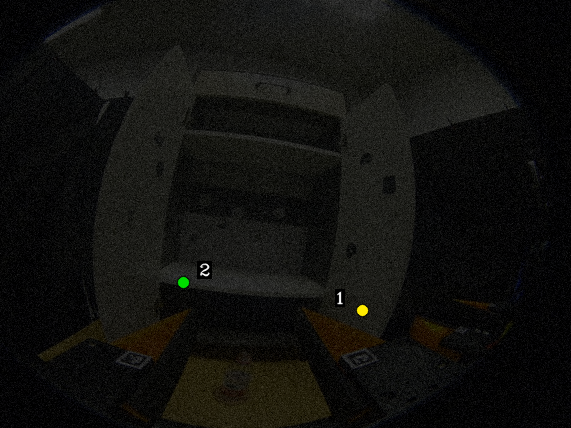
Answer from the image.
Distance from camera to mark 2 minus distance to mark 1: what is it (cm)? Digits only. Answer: 8.0
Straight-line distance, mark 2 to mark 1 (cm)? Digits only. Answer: 43.0
